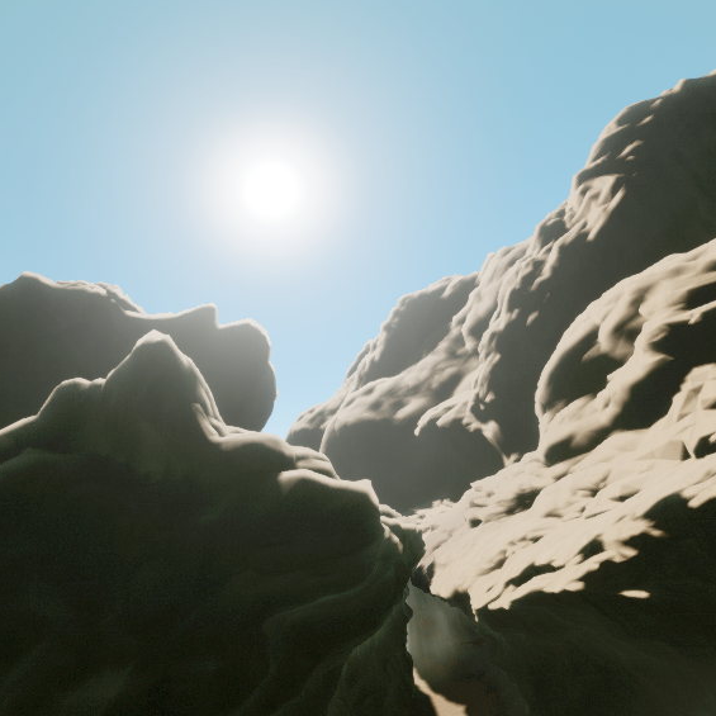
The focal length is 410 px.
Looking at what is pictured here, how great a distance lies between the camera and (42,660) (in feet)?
21.3

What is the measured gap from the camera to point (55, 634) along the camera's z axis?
694 centimetres

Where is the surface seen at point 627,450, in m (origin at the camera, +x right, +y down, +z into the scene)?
(14.34, 4.96, 21.30)

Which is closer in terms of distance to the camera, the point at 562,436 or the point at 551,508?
the point at 551,508

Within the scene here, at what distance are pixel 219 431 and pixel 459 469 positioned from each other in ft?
165

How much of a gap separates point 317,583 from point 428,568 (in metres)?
23.6

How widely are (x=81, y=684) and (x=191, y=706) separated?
172cm

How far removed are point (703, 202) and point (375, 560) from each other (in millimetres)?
50143

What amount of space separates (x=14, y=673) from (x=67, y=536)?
213 centimetres

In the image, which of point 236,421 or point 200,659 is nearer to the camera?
point 200,659

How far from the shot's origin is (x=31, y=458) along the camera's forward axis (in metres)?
7.85

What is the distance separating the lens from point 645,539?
36.5 feet

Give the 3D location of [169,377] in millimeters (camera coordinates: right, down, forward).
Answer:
(-3797, 400, 8168)

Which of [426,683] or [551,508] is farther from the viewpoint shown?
[426,683]

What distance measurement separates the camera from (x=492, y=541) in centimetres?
2341

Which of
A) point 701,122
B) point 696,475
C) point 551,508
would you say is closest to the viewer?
point 696,475

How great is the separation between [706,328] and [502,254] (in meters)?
58.6

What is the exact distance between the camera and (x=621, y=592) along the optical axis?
10997 mm

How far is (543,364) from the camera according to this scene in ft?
155

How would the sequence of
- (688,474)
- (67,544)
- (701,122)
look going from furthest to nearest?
1. (701,122)
2. (688,474)
3. (67,544)

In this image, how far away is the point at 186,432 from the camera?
822 centimetres

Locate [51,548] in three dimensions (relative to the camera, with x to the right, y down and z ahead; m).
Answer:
(-5.19, 3.23, 6.79)

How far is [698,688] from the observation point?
1239 centimetres
